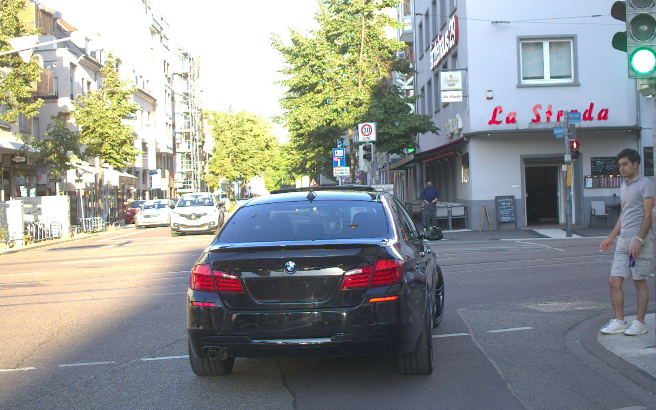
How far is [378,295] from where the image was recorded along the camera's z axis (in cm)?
804

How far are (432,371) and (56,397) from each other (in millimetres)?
2775

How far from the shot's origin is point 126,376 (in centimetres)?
956

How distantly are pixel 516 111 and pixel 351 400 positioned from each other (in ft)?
103

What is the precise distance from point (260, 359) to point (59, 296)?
9337 mm

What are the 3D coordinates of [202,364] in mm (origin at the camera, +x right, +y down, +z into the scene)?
(-945, 1236, 8932)

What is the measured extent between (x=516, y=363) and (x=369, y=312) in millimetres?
2224

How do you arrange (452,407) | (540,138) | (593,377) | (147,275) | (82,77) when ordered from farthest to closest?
(82,77), (540,138), (147,275), (593,377), (452,407)

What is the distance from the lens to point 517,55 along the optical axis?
38903mm

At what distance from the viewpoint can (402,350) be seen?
7998mm

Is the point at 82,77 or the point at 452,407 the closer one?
the point at 452,407

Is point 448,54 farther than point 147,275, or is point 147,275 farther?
point 448,54

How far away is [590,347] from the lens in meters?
10.6

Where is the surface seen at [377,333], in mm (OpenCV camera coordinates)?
(352, 897, 7974)

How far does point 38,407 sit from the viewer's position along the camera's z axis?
828 centimetres

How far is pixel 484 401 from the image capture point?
26.6 feet

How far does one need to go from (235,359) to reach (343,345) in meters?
0.77

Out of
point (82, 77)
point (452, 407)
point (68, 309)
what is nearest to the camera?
point (452, 407)

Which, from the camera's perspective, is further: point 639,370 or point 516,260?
point 516,260

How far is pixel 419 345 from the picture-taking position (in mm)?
7864

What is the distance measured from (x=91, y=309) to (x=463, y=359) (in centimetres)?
607

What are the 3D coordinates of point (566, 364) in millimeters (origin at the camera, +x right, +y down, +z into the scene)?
(1989, 1348, 9685)

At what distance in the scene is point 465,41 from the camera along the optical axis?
4135cm
